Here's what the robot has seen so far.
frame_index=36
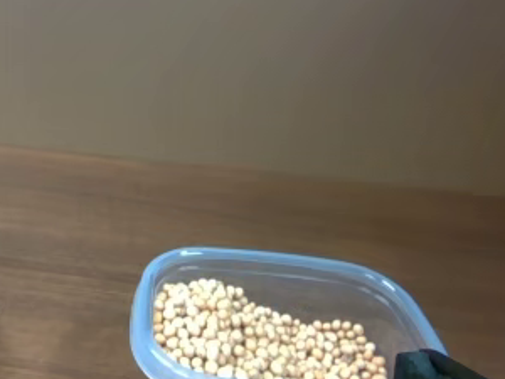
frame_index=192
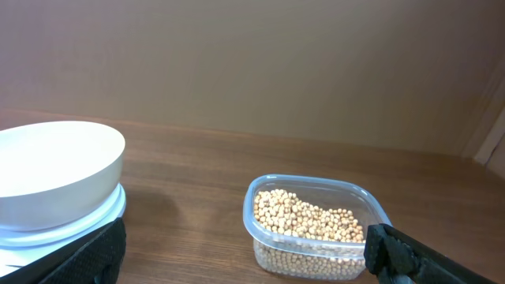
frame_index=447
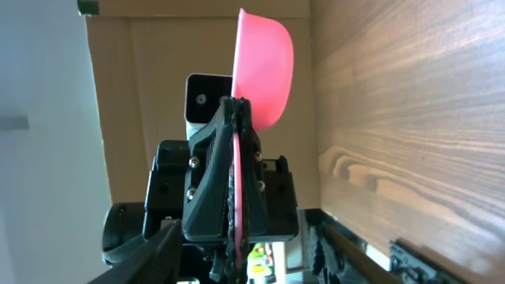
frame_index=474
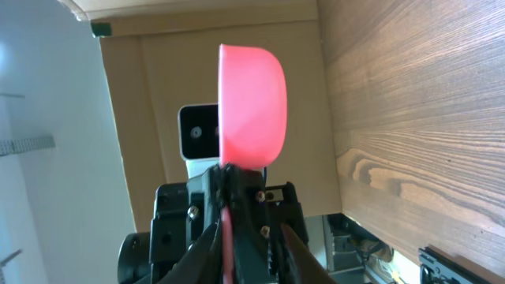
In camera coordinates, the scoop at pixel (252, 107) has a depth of 0.122 m.
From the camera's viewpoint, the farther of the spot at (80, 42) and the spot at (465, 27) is the spot at (80, 42).
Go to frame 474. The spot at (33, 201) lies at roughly 2.458 m from the camera.
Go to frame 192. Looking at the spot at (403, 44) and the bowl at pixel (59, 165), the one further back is the spot at (403, 44).
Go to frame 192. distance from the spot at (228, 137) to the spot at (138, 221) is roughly 0.302 m
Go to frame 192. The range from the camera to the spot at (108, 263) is 0.083 m.
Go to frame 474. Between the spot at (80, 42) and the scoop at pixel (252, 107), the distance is 2.898 m.
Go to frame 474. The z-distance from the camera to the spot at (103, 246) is 2.562 m.
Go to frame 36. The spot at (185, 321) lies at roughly 0.291 m from the camera.
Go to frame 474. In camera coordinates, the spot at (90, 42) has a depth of 2.373 m.
